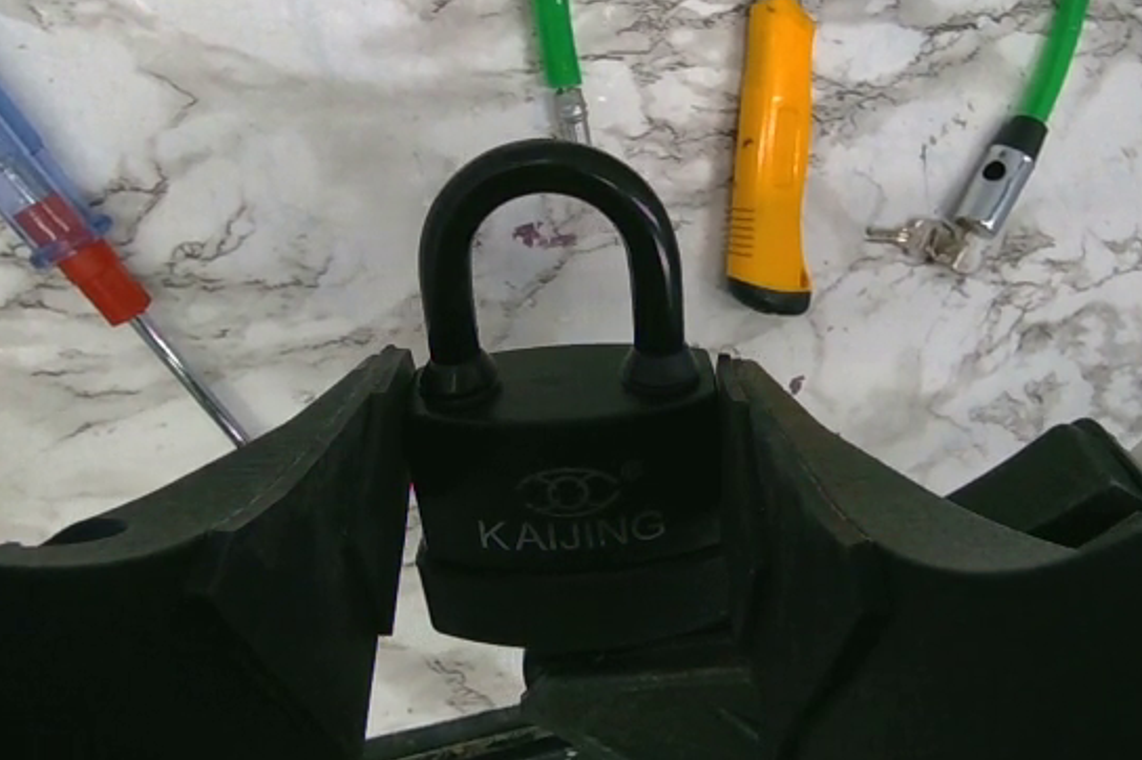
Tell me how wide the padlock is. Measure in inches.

1.9 in

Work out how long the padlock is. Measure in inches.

3.4 in

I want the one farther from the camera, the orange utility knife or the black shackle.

the orange utility knife

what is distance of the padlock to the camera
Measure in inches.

5.1 in

